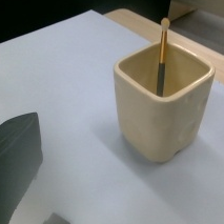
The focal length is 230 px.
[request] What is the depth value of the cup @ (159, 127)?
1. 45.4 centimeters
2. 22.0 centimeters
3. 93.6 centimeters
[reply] 2. 22.0 centimeters
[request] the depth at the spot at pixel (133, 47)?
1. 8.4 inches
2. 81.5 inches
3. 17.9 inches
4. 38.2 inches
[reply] 3. 17.9 inches
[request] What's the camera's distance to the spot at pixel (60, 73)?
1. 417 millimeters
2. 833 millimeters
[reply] 1. 417 millimeters
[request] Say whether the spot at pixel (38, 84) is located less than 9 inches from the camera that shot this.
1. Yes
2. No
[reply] 2. No
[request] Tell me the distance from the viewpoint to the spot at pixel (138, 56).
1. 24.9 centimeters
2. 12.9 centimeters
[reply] 1. 24.9 centimeters
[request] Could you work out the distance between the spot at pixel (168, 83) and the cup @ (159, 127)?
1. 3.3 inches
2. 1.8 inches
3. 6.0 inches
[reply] 1. 3.3 inches
